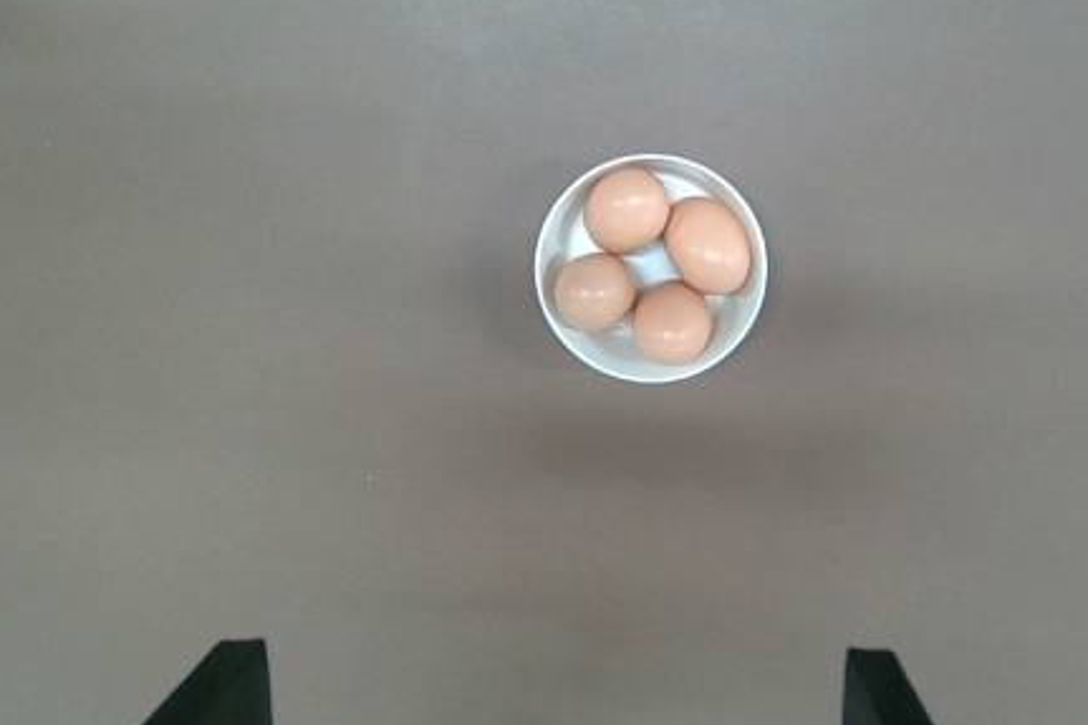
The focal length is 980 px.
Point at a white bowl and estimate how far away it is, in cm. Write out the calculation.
Location: (609, 352)
Opposite edges: (536, 269), (766, 269)
Size in pixels = 766 - 536 = 230 px
Real size ≈ 12.0 cm
Distance = focal length * real size / size in pixels = 980 * 12.0 / 230 = 51.1 cm
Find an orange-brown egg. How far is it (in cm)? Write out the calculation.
Location: (670, 314)
Opposite edges: (672, 284), (672, 365)
Size in pixels = 365 - 284 = 81 px
Real size ≈ 4.3 cm
Distance = focal length * real size / size in pixels = 980 * 4.3 / 81 = 52.0 cm
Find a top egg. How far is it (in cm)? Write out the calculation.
Location: (627, 208)
Opposite edges: (596, 240), (657, 179)
Size in pixels = sqrt((657 - 596)^2 + (240 - 179)^2) = 86 px
Real size ≈ 4.4 cm
Distance = focal length * real size / size in pixels = 980 * 4.4 / 86 = 50.1 cm
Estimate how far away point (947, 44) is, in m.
0.521
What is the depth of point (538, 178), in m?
0.543
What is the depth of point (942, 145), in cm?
53.3
